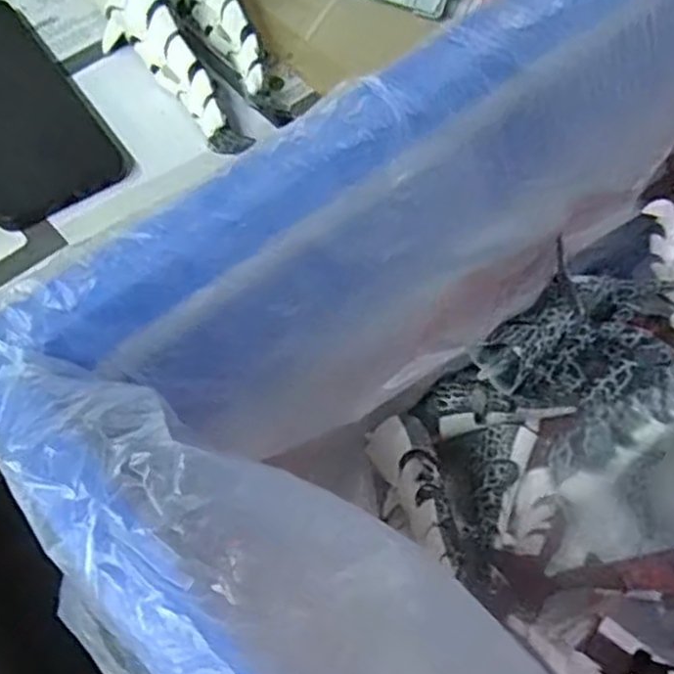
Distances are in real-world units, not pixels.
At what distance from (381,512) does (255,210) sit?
1.076 ft

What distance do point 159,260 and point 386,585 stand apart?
0.140 metres

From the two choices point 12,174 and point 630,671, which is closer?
point 12,174

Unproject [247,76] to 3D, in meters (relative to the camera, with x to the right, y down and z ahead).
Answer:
(-0.052, -0.150, 0.451)

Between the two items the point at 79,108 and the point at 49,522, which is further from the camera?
the point at 79,108

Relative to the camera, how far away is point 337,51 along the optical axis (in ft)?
1.646

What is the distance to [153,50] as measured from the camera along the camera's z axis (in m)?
0.449

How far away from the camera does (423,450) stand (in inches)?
22.10

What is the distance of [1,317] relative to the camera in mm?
265

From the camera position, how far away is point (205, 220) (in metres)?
0.287

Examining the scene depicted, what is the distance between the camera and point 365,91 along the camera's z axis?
1.063ft

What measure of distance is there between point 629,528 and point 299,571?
1.671 feet

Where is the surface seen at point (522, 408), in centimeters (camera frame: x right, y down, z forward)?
(15.7, 6.1, 66.0)

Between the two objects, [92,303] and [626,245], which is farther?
[626,245]

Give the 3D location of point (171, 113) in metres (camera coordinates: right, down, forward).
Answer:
(-0.094, -0.125, 0.437)

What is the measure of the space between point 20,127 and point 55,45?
7.5cm

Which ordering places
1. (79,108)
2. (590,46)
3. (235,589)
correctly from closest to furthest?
(235,589) < (590,46) < (79,108)

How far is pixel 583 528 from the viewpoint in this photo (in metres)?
0.648

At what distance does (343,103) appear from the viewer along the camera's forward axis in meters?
0.320

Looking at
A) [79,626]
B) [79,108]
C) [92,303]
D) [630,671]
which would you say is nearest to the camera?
[92,303]

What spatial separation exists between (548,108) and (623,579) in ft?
1.274

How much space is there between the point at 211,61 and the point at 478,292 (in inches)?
9.20

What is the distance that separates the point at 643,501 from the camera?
0.666 meters
